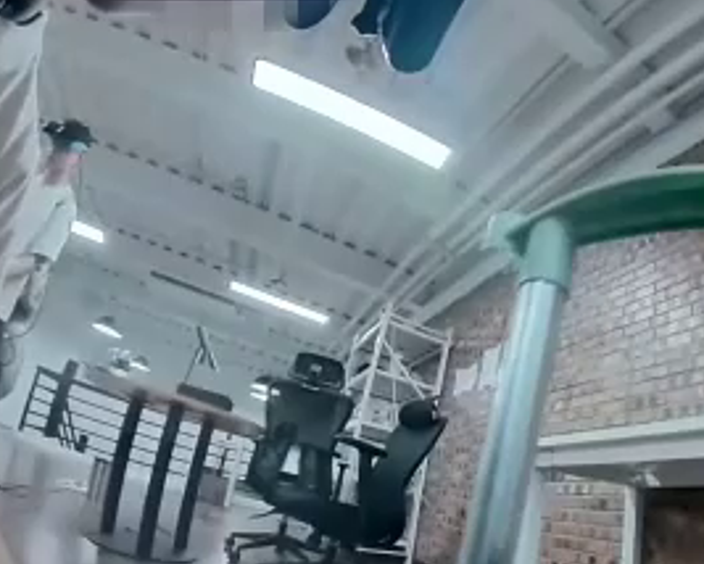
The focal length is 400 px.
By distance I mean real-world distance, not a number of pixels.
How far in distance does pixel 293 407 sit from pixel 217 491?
89.23 inches

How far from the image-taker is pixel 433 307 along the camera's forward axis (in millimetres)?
3968

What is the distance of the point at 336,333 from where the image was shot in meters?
5.828

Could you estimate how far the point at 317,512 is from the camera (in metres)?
1.761

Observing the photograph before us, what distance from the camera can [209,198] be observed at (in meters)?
4.359

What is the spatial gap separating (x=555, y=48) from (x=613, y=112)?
545 mm

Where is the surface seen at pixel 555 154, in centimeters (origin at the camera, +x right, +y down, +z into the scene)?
(112.4, -81.4, 215.6)

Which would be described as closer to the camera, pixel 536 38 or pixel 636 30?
pixel 636 30

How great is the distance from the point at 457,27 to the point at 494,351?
2003 mm

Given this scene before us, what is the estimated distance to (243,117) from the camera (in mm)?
3291

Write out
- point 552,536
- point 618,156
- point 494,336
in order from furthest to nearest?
point 494,336, point 618,156, point 552,536

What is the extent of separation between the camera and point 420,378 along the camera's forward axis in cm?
355.9

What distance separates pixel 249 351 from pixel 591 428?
524.9cm

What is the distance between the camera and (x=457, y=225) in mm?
3158

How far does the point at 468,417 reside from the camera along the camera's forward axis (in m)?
2.509

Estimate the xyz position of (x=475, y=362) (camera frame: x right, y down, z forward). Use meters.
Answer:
(0.849, 0.557, 2.687)

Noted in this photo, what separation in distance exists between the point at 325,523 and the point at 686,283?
6.380ft

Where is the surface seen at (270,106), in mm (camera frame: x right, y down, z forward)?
(-650, -1287, 3133)

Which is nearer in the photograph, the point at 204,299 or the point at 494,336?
the point at 494,336

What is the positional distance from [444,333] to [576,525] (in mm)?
2141

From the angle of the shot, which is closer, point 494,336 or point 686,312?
point 686,312

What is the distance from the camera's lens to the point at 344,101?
2.219 meters

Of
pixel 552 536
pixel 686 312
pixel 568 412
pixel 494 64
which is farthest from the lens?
pixel 494 64
